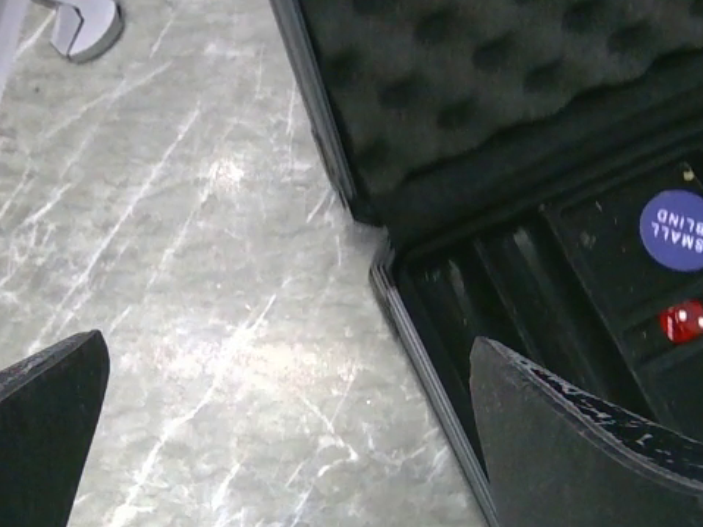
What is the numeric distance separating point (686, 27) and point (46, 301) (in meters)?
0.382

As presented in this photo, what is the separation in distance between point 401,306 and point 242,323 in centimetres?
9.8

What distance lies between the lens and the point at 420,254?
34.5 centimetres

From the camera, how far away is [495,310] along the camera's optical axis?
0.360 meters

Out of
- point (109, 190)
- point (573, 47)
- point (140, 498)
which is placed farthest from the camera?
point (109, 190)

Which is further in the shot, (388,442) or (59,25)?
(59,25)

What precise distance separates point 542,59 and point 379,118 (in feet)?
0.283

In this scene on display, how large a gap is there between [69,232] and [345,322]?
180mm

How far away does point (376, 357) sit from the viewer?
1.210 feet

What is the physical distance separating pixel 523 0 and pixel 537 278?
14.6cm

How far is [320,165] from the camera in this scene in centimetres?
39.5

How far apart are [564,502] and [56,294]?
1.148 ft

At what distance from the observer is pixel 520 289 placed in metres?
0.361

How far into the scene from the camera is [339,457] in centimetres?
35.6

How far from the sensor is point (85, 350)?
0.132m

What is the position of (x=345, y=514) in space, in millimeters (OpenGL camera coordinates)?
(-4, -139, -349)

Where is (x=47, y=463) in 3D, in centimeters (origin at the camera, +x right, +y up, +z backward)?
(-5.6, -3.7, -11.2)

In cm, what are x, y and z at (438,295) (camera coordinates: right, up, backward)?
(4.7, -1.8, -35.6)

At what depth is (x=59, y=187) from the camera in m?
0.389

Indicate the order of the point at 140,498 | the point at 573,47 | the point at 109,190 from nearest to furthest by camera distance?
the point at 573,47 → the point at 140,498 → the point at 109,190

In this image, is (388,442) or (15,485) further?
(388,442)

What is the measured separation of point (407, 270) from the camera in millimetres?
347

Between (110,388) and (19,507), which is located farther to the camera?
(110,388)
